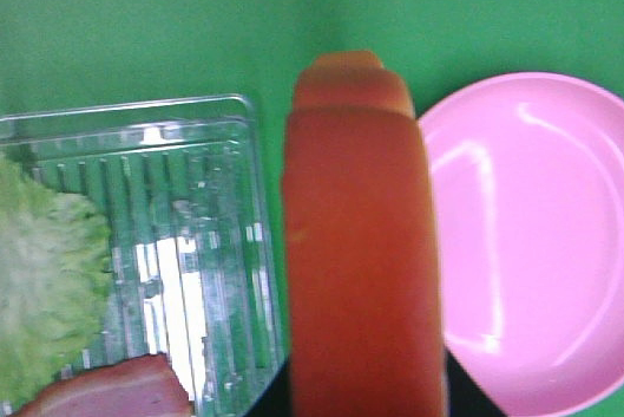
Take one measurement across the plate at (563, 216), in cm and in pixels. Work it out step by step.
True size ≈ 20.2 cm
Opposite edges: (543, 73), (582, 408)
Size in the image = √((582 − 543)² + (408 − 73)²) = 337 px
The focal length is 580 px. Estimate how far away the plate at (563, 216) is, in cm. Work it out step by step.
Depth = focal length × true size ÷ size in the image = 580 × 20.2 ÷ 337 = 34.8 cm
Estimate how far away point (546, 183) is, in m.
0.38
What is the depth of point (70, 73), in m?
0.32
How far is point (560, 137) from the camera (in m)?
0.37
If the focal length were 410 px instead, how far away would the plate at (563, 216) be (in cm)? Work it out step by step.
Depth = focal length × true size ÷ size in the image = 410 × 20.2 ÷ 337 = 24.6 cm
